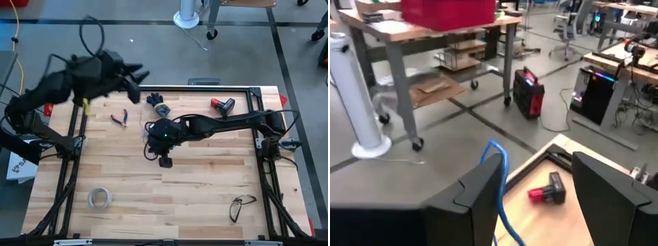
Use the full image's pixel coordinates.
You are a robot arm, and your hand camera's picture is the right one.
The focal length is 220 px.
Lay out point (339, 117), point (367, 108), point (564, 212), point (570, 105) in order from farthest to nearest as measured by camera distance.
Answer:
point (570, 105) > point (339, 117) > point (367, 108) > point (564, 212)

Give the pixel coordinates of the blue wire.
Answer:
[505,164]

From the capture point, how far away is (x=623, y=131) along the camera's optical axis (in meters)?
2.30

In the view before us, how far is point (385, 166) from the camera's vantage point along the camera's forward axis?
1841mm

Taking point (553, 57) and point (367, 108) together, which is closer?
point (367, 108)

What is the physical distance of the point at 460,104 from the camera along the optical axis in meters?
2.65

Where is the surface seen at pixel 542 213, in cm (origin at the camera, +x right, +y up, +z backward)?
(14.5, -27.1, -64.9)

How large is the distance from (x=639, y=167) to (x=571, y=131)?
71.0cm

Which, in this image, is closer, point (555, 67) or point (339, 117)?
point (339, 117)

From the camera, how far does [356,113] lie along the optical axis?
68.57 inches

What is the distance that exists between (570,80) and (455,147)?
2.21m

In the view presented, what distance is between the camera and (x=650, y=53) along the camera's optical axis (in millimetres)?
2045

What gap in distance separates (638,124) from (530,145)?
54.87 inches

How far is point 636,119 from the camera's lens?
248.1 centimetres

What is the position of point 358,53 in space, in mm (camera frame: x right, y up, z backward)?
(-1028, 529, -1785)

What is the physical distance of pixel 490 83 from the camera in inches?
123.32

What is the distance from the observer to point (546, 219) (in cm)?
63.4

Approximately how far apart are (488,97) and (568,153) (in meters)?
2.06
